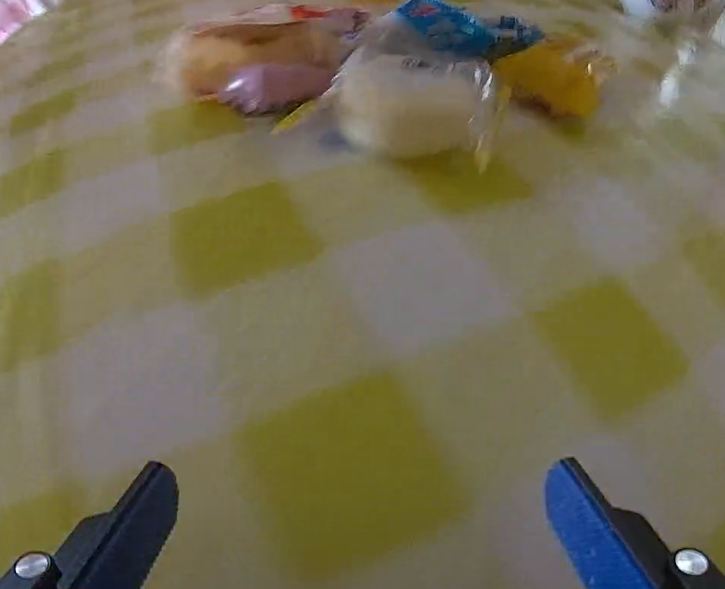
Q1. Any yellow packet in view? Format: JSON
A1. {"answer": true}

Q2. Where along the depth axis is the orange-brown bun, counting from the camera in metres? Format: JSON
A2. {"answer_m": 0.249}

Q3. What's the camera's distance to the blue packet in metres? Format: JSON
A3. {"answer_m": 0.254}

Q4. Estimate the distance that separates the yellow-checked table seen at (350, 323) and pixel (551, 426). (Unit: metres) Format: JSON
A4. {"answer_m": 0.077}

